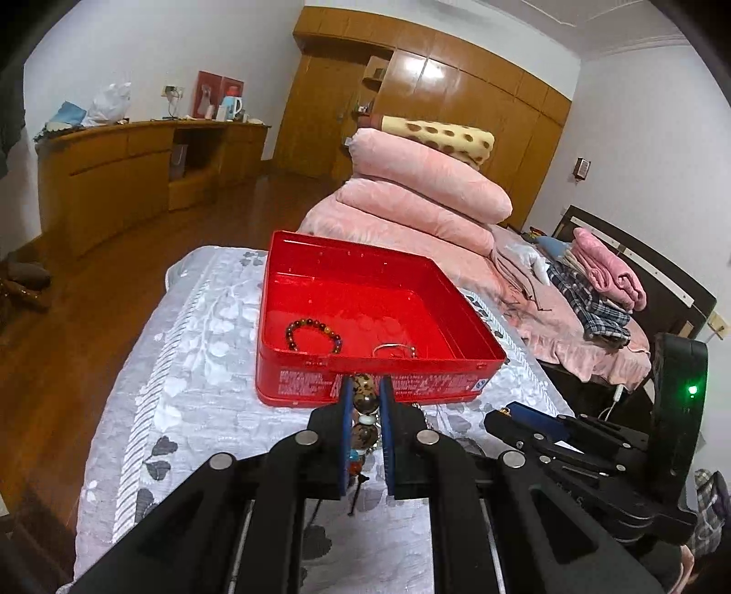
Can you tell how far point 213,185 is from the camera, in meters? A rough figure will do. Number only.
1.7
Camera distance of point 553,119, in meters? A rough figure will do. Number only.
2.3
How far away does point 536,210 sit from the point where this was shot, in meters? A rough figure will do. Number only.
2.9
